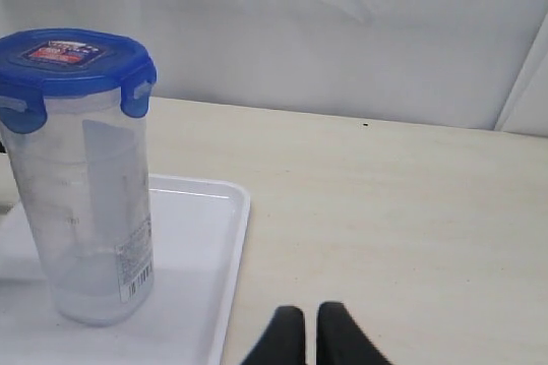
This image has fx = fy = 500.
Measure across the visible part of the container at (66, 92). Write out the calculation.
True span ≈ 18.5 cm
Opposite edges: (49, 30), (145, 299)
Span in the image = √((145 - 49)² + (299 - 30)²) = 286 px
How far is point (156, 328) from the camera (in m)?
0.353
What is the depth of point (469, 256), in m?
0.460
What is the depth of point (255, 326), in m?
0.362
